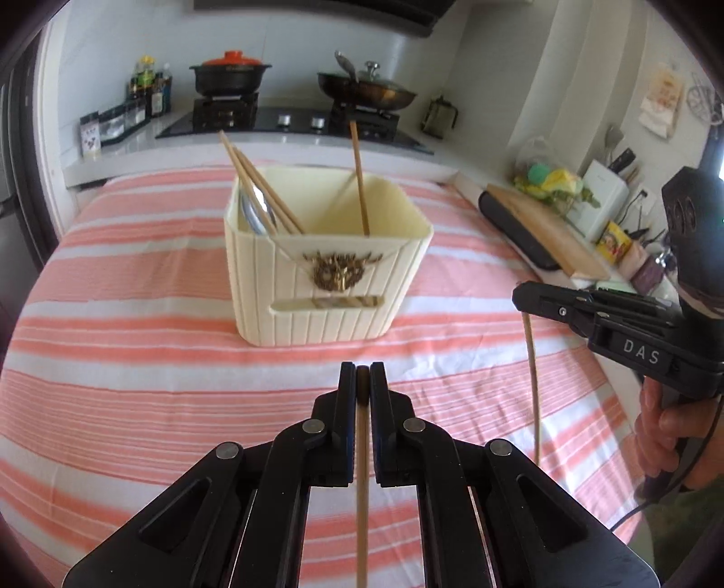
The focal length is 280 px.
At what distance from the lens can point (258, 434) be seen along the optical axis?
0.631ft

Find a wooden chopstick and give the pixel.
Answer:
[362, 497]

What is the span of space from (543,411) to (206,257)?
451 mm

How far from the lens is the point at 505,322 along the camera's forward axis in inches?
13.95

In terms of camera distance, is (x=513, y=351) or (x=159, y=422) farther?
(x=513, y=351)

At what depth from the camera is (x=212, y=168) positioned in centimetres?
47.1

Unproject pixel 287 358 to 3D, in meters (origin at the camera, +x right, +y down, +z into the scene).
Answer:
(-0.066, 0.054, 0.247)

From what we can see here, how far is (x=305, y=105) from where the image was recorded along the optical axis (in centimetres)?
87.8

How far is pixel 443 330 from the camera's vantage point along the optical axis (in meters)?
0.32

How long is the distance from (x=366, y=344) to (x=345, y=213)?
0.14m

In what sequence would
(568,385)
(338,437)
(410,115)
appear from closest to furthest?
1. (338,437)
2. (568,385)
3. (410,115)

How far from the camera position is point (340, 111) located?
726 mm

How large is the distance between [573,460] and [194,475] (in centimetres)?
37.4

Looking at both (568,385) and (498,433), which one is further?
(568,385)

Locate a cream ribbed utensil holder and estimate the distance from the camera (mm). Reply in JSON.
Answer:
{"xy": [316, 280], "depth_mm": 202}

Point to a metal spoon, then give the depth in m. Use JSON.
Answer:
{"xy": [247, 209], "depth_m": 0.225}

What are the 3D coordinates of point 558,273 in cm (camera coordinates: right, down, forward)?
(36.2, -4.7, 41.6)

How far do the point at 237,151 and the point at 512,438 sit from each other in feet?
1.30

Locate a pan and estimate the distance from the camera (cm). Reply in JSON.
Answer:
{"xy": [366, 92], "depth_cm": 60.6}

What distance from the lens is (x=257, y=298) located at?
20.2 cm

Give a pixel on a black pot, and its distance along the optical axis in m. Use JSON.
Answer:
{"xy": [230, 74], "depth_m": 0.498}

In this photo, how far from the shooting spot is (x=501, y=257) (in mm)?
488
